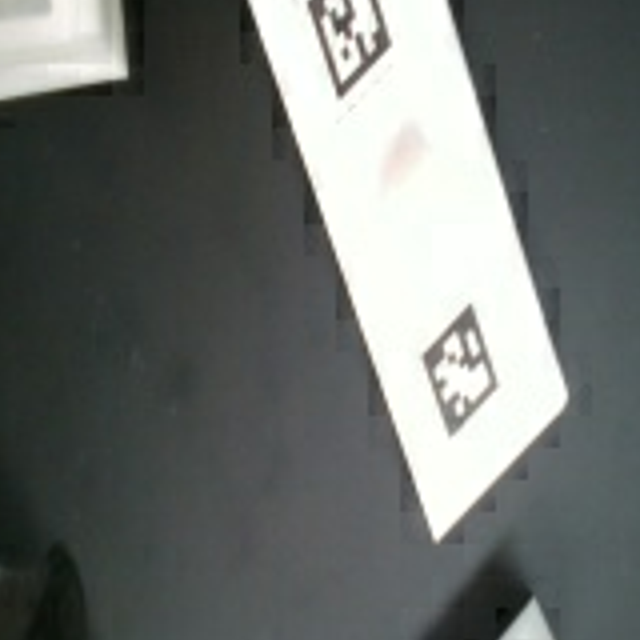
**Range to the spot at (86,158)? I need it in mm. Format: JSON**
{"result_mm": 211}

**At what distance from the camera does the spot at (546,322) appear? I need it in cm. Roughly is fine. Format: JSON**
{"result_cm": 22}

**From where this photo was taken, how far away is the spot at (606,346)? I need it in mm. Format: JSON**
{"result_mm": 224}

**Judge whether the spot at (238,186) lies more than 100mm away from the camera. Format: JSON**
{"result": true}

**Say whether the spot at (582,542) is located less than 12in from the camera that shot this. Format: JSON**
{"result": true}

